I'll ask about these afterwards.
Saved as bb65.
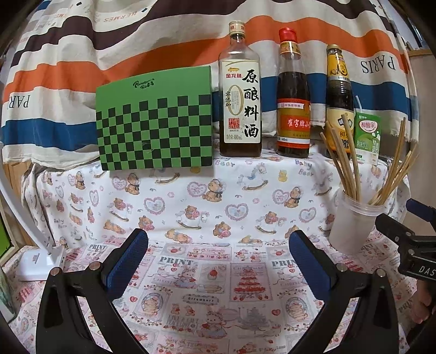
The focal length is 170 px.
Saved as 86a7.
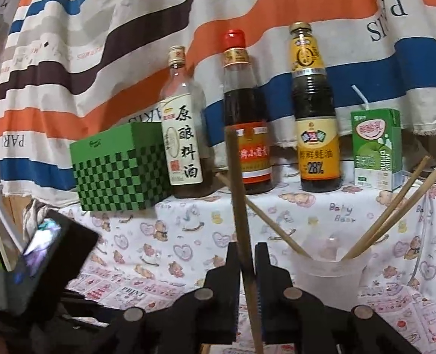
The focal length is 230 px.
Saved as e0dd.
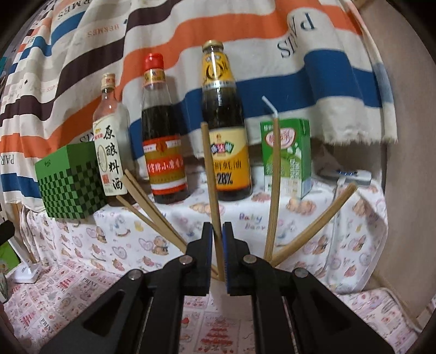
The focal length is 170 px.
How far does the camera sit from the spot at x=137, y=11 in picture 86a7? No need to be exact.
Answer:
Roughly 0.34 m from the viewpoint.
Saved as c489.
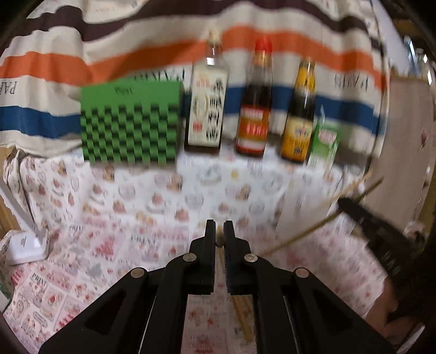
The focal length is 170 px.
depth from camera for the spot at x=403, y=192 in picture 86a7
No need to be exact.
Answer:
Depth: 0.13 m.
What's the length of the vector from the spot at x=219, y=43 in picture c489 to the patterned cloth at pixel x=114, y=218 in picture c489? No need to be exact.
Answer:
Close to 0.41 m.
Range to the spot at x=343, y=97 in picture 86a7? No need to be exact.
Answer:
Estimated at 0.29 m.
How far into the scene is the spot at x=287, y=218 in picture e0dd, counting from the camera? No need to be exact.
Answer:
Maybe 0.21 m.
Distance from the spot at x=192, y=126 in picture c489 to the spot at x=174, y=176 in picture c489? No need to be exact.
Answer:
Somewhere around 0.09 m.
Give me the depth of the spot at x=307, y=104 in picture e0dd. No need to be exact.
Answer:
Close to 0.21 m.
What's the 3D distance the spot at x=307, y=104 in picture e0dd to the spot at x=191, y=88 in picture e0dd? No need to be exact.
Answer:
The distance is about 0.18 m.
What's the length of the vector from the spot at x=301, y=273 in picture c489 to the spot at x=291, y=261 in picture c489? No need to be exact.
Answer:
It's about 0.25 m.
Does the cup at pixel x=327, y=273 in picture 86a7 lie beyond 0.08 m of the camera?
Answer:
Yes
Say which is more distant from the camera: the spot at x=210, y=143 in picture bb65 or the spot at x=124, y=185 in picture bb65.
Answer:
the spot at x=124, y=185 in picture bb65
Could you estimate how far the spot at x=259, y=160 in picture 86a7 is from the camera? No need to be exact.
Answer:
I'd say 0.32 m.
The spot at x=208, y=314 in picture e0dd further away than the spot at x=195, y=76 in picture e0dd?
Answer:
No
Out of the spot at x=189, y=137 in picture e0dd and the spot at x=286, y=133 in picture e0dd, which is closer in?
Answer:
The spot at x=286, y=133 in picture e0dd is closer to the camera.
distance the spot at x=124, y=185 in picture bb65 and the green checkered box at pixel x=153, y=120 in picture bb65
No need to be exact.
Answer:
They're about 0.12 m apart.
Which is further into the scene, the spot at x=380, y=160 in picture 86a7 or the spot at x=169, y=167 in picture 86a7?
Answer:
The more distant is the spot at x=169, y=167 in picture 86a7.
